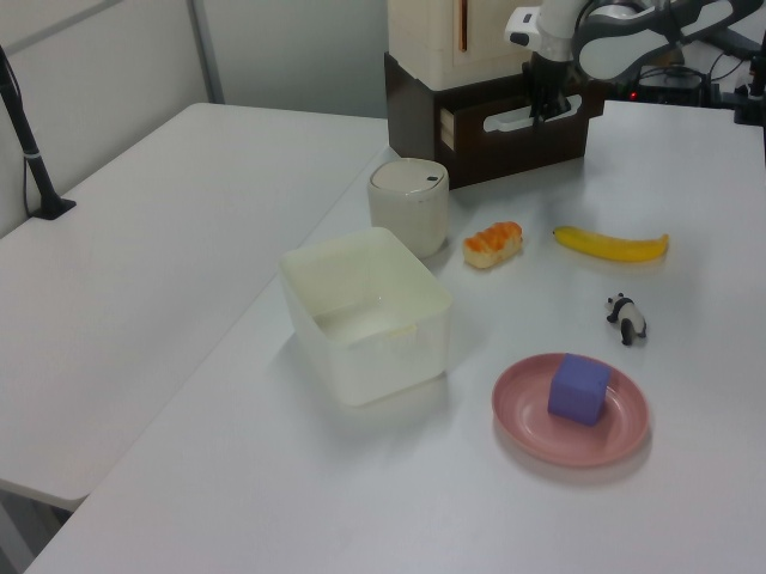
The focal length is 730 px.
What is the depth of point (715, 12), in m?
0.93
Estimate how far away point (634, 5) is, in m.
1.03
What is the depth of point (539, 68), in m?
1.21
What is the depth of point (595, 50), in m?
1.02
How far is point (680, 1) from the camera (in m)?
0.94
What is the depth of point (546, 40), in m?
1.15
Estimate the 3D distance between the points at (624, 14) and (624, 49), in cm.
5.0
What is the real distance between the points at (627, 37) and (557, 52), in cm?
17.5
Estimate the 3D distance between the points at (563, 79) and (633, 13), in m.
0.21
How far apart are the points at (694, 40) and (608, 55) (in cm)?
11.1
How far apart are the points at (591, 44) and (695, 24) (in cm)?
13.6
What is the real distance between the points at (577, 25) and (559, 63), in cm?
8.2
